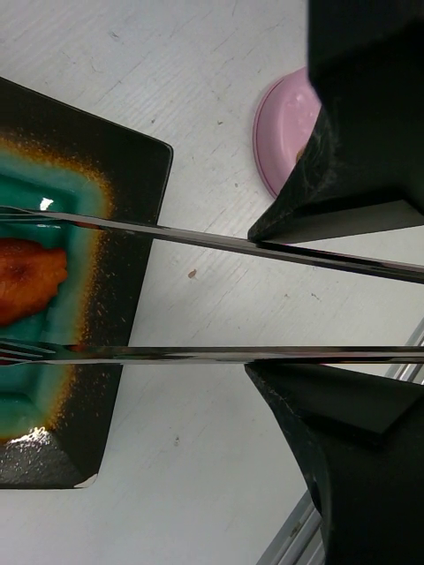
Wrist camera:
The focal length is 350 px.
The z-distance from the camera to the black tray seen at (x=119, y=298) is 201 mm.
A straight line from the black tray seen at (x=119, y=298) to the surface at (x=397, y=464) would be 166 mm long.
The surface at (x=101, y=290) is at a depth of 200 mm.
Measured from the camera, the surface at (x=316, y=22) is 33 mm away.
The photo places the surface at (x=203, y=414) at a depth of 255 mm.
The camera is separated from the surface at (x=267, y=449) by 281 mm.
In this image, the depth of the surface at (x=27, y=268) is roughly 179 mm.
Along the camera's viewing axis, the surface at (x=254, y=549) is 286 mm out.
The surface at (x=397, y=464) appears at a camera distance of 65 mm.
